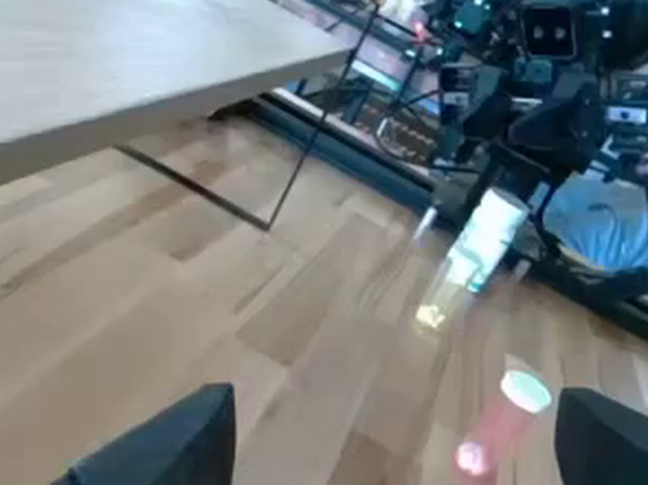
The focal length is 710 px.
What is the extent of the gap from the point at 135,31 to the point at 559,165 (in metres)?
0.469

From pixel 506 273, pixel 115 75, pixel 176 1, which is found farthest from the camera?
pixel 506 273

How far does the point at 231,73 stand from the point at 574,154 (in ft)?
1.293

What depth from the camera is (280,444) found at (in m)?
0.340

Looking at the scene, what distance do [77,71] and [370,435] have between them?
0.245 m

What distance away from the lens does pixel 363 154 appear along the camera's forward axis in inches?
29.90

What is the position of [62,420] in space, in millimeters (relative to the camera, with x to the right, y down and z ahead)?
(-109, 75, 295)

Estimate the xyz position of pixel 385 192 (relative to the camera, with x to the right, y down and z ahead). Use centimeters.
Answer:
(6.4, -5.1, 74.2)

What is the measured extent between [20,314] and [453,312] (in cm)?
33.4

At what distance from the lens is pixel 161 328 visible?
1.240 ft

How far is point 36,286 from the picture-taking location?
362 mm

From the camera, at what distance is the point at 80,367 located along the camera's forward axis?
325 millimetres

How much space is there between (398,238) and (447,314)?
117 mm

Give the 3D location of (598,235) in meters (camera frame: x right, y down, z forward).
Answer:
(0.290, -0.006, 0.743)

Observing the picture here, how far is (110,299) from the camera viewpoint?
0.381 metres

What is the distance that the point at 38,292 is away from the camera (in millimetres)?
359

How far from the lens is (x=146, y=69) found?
0.798 ft

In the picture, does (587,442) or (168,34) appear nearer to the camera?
(587,442)

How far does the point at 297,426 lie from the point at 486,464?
11.0cm

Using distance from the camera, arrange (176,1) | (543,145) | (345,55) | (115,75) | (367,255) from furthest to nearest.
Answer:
(543,145), (367,255), (345,55), (176,1), (115,75)

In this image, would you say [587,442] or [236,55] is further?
[236,55]

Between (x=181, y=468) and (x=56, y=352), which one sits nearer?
(x=181, y=468)

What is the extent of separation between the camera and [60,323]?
0.347 meters
